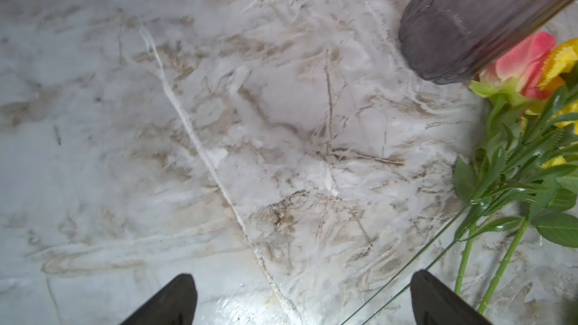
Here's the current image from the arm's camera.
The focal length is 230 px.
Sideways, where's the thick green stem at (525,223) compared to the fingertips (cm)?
Right 23.9 centimetres

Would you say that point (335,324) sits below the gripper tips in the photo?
Yes

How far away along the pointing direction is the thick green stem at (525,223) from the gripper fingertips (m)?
0.122 metres

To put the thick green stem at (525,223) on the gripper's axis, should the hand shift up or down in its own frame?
Down

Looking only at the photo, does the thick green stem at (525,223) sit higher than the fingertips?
Yes

